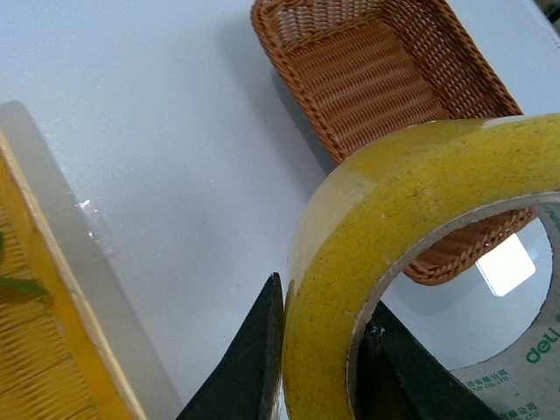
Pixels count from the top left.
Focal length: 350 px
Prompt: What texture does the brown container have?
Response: Woven

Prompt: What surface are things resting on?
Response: They are resting on a smooth, pale grey-white surface.

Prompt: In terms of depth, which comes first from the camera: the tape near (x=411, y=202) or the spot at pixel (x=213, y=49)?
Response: the tape near (x=411, y=202)

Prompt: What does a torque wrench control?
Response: How tightly a fastener is turned

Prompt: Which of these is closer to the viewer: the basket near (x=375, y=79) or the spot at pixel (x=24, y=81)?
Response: the spot at pixel (x=24, y=81)

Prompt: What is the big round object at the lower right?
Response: A roll of tape

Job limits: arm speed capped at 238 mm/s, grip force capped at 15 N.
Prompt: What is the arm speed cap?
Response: 238 mm/s

